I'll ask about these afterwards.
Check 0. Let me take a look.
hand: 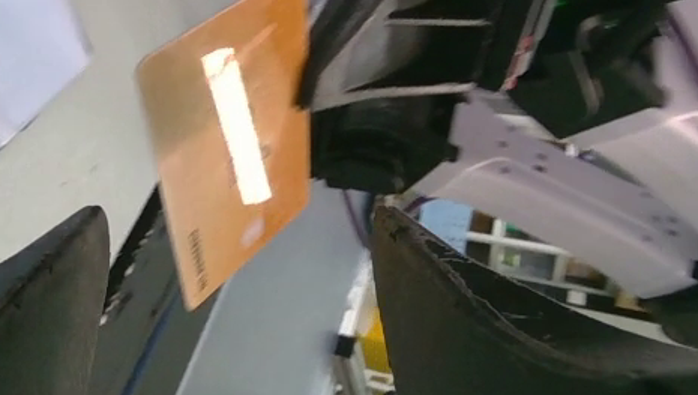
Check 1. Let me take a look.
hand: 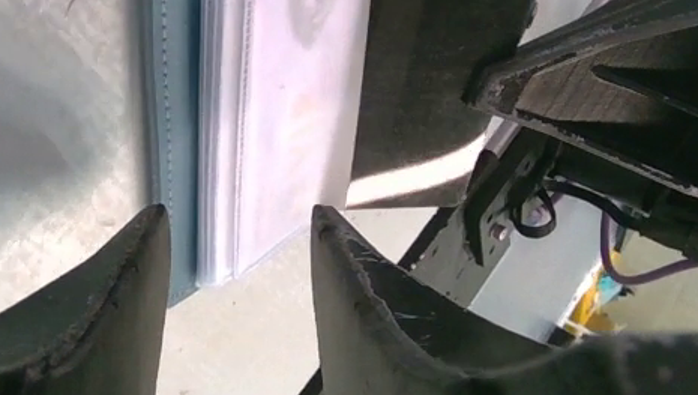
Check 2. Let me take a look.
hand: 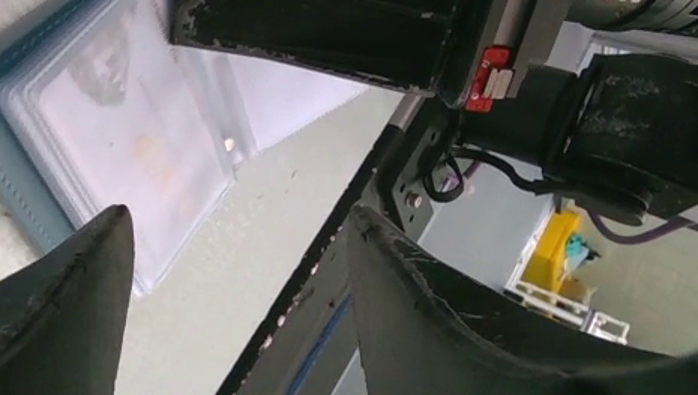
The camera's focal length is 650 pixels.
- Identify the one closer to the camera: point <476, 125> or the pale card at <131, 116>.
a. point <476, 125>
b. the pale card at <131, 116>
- b
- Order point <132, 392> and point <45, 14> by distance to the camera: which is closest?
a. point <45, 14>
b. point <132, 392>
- a
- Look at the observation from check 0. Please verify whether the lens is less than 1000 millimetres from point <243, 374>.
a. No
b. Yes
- b
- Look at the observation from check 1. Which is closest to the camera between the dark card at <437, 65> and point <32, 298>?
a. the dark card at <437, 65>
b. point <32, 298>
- b
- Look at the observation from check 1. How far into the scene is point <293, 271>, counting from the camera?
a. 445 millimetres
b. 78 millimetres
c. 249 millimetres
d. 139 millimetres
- c
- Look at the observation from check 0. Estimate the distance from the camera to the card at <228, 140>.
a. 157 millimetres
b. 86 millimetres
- a
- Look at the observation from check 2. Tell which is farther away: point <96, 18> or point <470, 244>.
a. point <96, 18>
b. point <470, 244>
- b
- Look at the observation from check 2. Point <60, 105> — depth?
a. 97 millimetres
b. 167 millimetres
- b
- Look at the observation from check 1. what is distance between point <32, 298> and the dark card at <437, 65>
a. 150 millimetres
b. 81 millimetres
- a
